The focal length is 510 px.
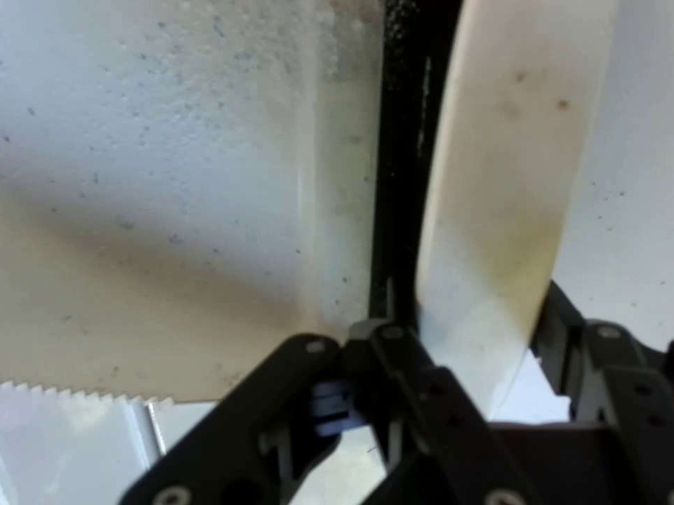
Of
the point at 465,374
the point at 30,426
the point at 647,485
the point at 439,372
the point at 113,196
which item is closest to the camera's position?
the point at 647,485

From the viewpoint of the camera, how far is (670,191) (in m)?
0.199

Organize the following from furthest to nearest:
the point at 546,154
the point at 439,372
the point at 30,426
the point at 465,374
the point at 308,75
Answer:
the point at 30,426 → the point at 308,75 → the point at 465,374 → the point at 546,154 → the point at 439,372

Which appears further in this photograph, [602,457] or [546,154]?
[546,154]

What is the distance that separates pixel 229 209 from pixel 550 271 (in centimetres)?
12.1

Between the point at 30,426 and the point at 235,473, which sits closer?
the point at 235,473

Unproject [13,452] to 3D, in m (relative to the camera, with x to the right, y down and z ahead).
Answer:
(-0.153, 0.096, 0.257)

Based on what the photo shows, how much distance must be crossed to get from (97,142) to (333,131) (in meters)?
0.087

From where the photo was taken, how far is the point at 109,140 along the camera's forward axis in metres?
0.196

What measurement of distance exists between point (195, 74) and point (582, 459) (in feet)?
0.552

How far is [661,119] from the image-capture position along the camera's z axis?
0.189m

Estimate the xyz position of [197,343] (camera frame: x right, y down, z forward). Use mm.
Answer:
(-52, 34, 197)

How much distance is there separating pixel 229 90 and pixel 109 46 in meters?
0.042

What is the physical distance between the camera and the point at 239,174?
198 mm

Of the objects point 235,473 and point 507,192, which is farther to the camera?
point 507,192

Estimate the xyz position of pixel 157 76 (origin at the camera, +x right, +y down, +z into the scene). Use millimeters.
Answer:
(-63, -62, 187)

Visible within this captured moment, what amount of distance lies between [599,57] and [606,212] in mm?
101

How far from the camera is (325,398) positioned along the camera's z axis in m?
0.114

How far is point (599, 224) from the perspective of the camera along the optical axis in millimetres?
204

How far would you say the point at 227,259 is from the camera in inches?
8.29

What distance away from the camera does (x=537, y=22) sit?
0.379 feet

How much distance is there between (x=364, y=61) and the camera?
180 mm

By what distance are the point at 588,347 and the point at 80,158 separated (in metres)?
0.184
